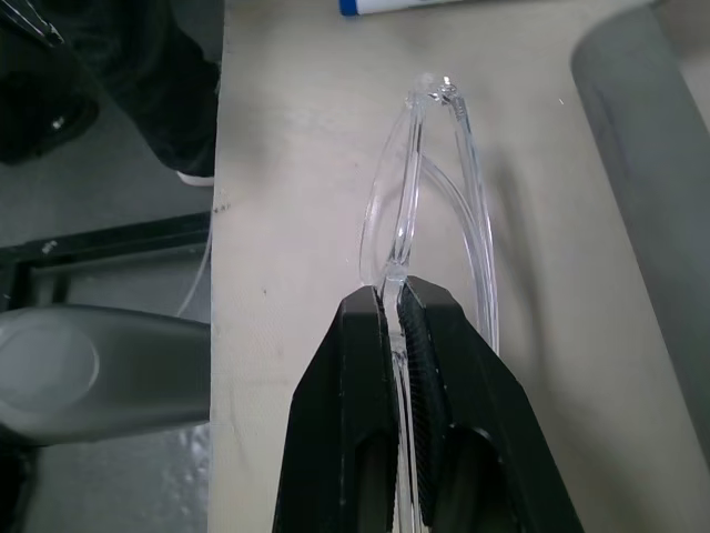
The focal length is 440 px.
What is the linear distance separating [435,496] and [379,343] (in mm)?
24

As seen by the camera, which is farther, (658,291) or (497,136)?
(497,136)

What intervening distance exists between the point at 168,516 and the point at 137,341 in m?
0.617

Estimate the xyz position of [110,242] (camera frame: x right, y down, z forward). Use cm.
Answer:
(-49.0, -4.5, 88.5)

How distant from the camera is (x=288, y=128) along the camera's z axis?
0.168 m

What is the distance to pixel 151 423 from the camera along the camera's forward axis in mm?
320

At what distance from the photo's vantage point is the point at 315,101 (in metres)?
0.171

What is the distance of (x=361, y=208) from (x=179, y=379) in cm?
25.5

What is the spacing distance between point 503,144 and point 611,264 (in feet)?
0.170

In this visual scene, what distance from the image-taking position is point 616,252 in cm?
12.9

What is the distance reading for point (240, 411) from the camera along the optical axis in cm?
13.3

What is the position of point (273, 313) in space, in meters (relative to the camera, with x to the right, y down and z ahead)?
(-0.025, 0.016, 0.142)

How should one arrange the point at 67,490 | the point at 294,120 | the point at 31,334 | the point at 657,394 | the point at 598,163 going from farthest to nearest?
1. the point at 67,490
2. the point at 31,334
3. the point at 294,120
4. the point at 598,163
5. the point at 657,394

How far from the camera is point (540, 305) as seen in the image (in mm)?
127

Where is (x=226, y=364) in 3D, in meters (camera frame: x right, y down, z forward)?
(-0.039, 0.032, 0.139)

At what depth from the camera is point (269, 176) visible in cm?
16.2

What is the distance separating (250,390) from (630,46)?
17.5 centimetres

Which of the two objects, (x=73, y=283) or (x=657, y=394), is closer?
(x=657, y=394)

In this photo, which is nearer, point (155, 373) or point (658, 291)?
point (658, 291)

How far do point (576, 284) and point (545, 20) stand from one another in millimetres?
106

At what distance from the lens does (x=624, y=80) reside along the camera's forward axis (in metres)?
0.148

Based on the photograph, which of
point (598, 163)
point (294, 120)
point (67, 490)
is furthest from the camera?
point (67, 490)

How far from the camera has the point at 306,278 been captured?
0.144 m
